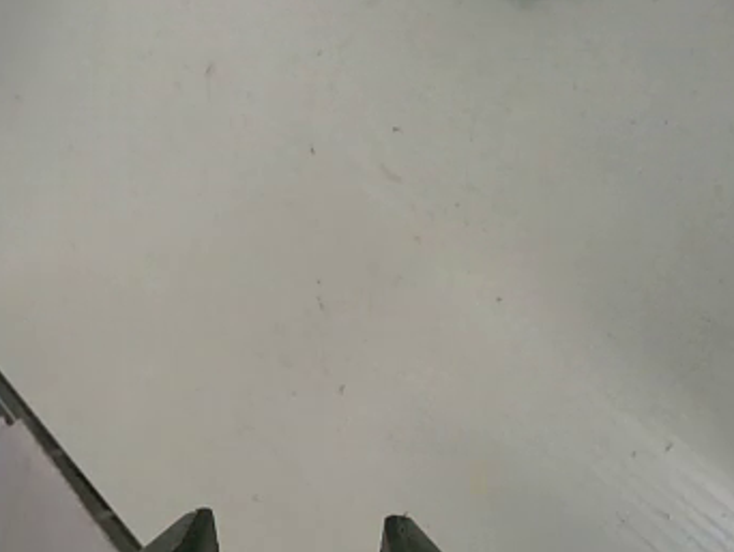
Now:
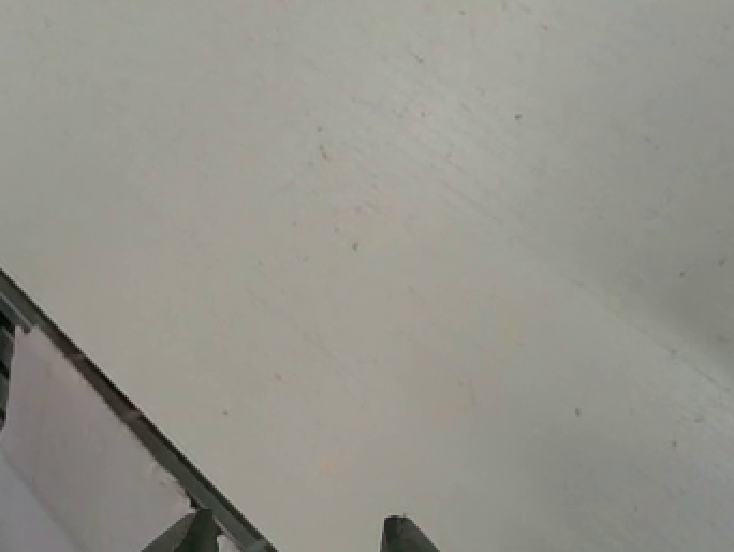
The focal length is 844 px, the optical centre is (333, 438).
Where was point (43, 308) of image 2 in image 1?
[29, 403]
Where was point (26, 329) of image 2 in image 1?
[9, 421]
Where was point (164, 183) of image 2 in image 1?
[165, 307]
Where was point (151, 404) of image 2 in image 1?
[127, 508]
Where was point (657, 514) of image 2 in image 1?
out of view
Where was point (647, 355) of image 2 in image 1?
[598, 521]
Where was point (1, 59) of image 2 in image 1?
[20, 171]
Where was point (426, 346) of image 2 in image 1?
[399, 488]
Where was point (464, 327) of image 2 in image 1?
[436, 475]
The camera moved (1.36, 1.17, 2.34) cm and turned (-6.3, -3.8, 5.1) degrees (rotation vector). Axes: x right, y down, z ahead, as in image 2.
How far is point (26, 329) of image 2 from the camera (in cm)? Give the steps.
Same point in image 1: (9, 421)
Lens distortion: small
Without the rotation = (9, 421) rotated by (6.3, 3.8, -5.1) degrees = (66, 355)
Disparity in x = 66 − 26 = 40 px
Pixels from centre = 66 − 333 = -267 px
Depth = (focal length × move right − pixels from centre × move ahead) ÷ disparity = (844 × 1.36 − (-267) × 2.34) ÷ 40 = (1147.84 − (-624.78)) ÷ 40 = 1772.62 ÷ 40 = 44.3 cm
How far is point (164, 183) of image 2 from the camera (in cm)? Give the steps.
Same point in image 1: (165, 307)
Lens distortion: small
Without the rotation = (165, 307) rotated by (6.3, 3.8, -5.1) degrees = (204, 225)
Disparity in y = 225 − 183 = 42 px
Pixels from centre = 225 − 438 = -213 px
Depth = (focal length × move down − pixels from centre × move ahead) ÷ disparity = (844 × 1.17 − (-213) × 2.34) ÷ 42 = (987.48 − (-498.42)) ÷ 42 = 1485.9 ÷ 42 = 35.4 cm
